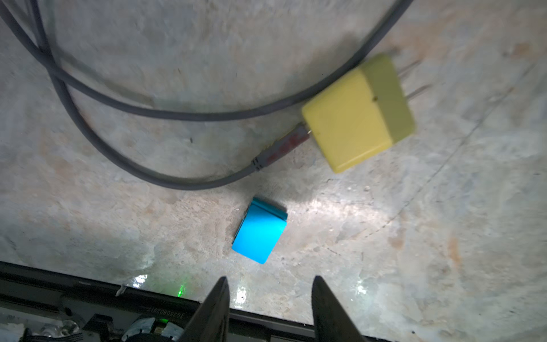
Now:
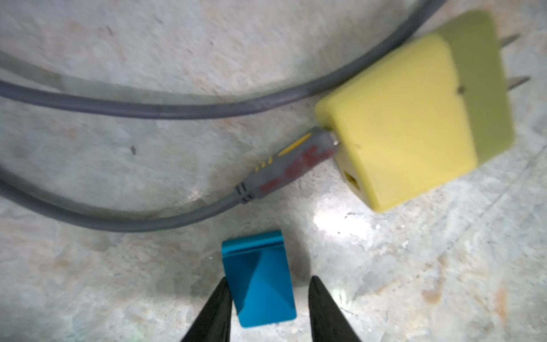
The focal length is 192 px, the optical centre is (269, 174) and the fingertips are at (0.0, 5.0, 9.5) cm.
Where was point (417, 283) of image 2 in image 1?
[383, 232]
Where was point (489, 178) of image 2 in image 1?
[431, 153]
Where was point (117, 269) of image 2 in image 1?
[181, 215]
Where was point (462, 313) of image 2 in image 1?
[422, 257]
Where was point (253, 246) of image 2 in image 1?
[264, 202]
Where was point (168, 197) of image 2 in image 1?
[211, 169]
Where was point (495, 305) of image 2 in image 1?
[449, 252]
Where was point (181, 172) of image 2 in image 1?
[219, 153]
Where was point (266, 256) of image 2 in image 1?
[272, 208]
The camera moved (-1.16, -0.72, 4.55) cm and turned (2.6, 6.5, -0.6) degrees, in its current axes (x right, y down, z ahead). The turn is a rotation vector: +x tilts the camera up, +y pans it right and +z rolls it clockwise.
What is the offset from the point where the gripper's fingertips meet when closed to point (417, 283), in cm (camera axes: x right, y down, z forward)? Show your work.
Same point in image 1: (383, 232)
Lens distortion: small
Corrected for the turn = (383, 232) rotated by (-2.6, -6.5, 0.6) degrees = (356, 239)
Parallax in x = 356 - 417 = -61 px
Pixels from centre = 356 - 269 = 87 px
Depth = (focal length * move right - pixels from centre * move ahead) / parallax = (192 * (-1.16) - 87 * 4.55) / (-61) = (-222.72 - 395.85) / (-61) = -618.57 / (-61) = 10.1 cm
Right of the camera: about 7.8 cm
Down from the camera: about 5.4 cm
From the fingertips = (right, down, depth) - fingertips = (7.8, 5.4, 10.1) - (0.0, 5.0, 9.5) = (7.8, 0.4, 0.6) cm
Between the fingers? no
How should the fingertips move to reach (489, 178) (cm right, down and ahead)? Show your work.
Same point in image 1: (431, 153)
Lens distortion: small
Corrected for the turn = (431, 153) rotated by (-2.6, -6.5, 0.6) degrees = (397, 165)
Parallax in x = 397 - 489 = -92 px
Pixels from centre = 397 - 269 = 128 px
Depth = (focal length * move right - pixels from centre * move ahead) / parallax = (192 * (-1.16) - 128 * 4.55) / (-92) = (-222.72 - 582.4) / (-92) = -805.12 / (-92) = 8.8 cm
Right of the camera = (x - centre x) * depth / focal length = (489 - 269) * 8.8 / 192 = 10.1 cm
Down from the camera = (y - centre y) * depth / focal length = (178 - 174) * 8.8 / 192 = 0.2 cm
From the fingertips = (right, down, depth) - fingertips = (10.1, 0.2, 8.8) - (0.0, 5.0, 9.5) = (10.1, -4.8, -0.7) cm
Between the fingers? no
